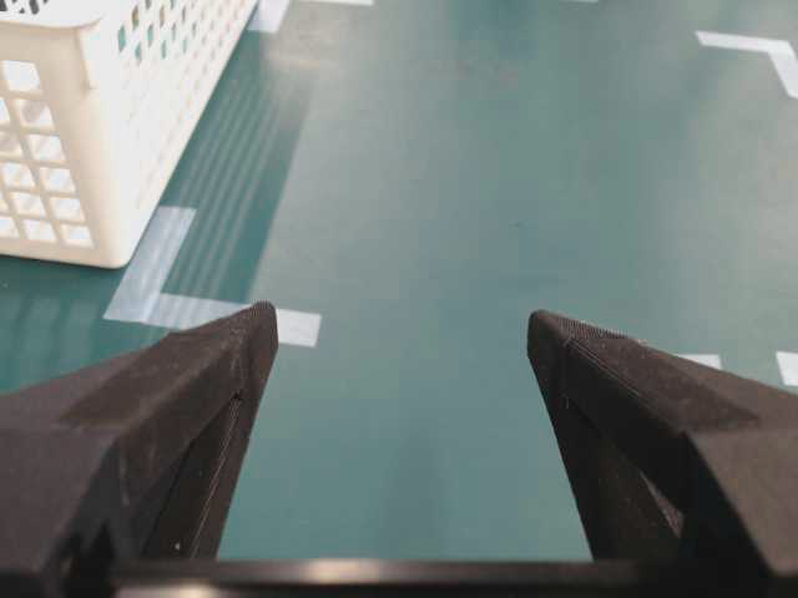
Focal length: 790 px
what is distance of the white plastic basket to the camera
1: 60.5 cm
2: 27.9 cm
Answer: 2: 27.9 cm
